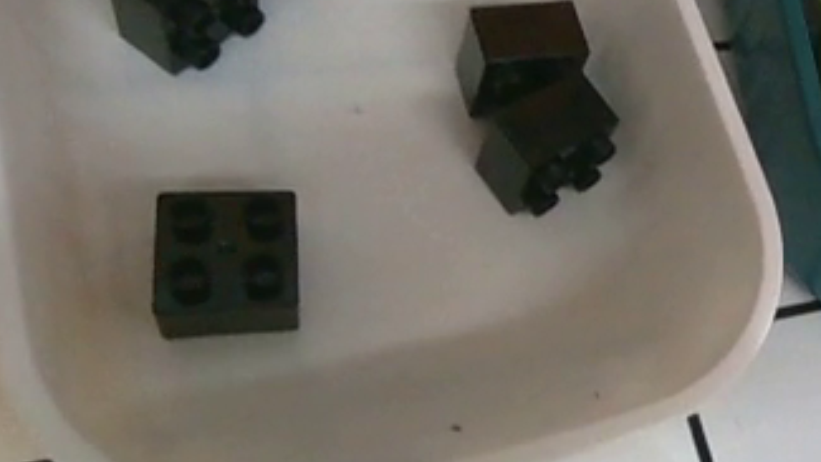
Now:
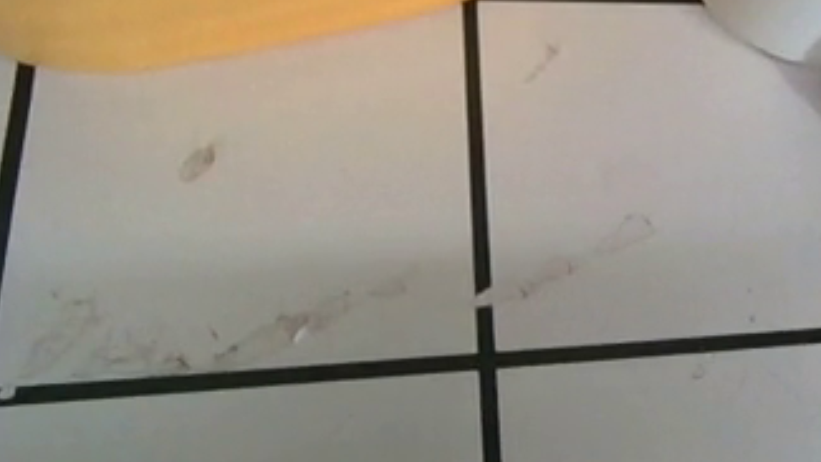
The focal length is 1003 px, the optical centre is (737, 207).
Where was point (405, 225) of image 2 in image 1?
out of view
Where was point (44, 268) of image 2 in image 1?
out of view
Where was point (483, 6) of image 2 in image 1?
out of view
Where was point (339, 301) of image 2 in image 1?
out of view
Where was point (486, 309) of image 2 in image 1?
out of view
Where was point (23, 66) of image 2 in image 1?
out of view
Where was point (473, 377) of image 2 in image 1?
out of view
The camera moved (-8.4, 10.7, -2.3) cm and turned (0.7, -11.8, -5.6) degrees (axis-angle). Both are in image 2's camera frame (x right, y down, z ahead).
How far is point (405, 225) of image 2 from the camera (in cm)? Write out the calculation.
In image 1: out of view, so can't triangulate
Depth by eye: about 23.2 cm
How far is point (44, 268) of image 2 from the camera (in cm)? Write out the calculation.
In image 1: out of view, so can't triangulate
Depth by eye: about 20.9 cm
